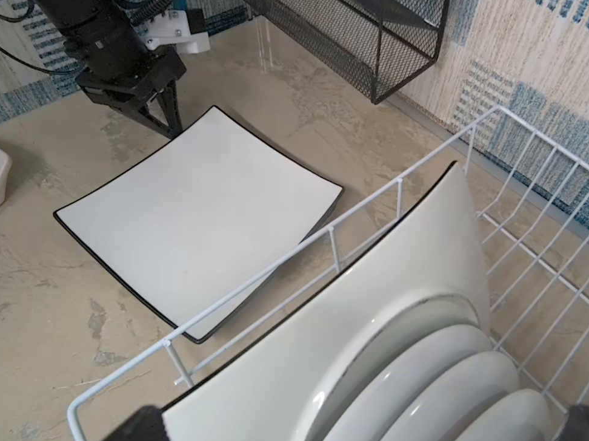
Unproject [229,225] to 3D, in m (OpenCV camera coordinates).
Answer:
(-0.063, 0.004, 0.453)

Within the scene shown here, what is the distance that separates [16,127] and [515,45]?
25.06 inches

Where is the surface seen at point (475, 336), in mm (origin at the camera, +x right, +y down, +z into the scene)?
(111, 66, 235)

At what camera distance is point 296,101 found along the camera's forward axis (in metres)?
0.605

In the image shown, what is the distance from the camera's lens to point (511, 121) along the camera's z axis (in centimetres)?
49.6

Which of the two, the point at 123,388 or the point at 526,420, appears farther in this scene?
the point at 123,388

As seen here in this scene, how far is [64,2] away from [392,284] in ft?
1.169

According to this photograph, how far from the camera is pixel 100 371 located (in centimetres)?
40.6

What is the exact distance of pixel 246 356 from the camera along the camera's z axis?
0.175m

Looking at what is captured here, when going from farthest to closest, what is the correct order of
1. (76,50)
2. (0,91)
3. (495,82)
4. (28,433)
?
(0,91), (495,82), (76,50), (28,433)

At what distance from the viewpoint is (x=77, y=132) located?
58.4 centimetres

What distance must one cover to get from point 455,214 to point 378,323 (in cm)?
8.0

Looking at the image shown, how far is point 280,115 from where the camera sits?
589 millimetres

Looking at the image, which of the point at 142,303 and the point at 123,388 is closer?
the point at 123,388

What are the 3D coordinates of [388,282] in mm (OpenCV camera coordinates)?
(48, 29, 200)

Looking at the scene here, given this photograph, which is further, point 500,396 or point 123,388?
point 123,388

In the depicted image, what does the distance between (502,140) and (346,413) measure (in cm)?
45.9

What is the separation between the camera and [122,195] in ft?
1.561

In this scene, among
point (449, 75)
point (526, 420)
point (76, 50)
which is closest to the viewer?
point (526, 420)

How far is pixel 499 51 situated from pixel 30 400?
1.918ft

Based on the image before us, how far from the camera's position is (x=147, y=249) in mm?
438

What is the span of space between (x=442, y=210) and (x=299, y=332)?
4.03 inches

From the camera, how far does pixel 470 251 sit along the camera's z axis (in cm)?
24.3
